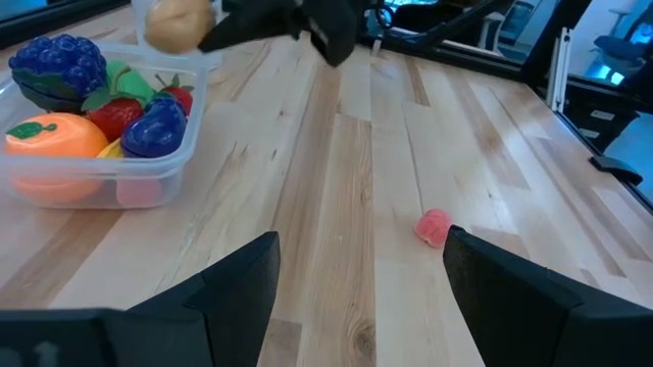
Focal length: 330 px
- If this photo were turned upside down, which would then appear higher in it: the strawberry at 180,91 or the small pink ball-shaped toy at 432,228?
- the small pink ball-shaped toy
- If the robot finishes with the small pink ball-shaped toy at 432,228 and moves on to the tupperware at 128,182, is its sideways motion in the image to the right or left?
- left
- If the tupperware at 128,182 were moved to the other side of the small pink ball-shaped toy at 432,228, which way would it travel in the picture, left or right?
- right
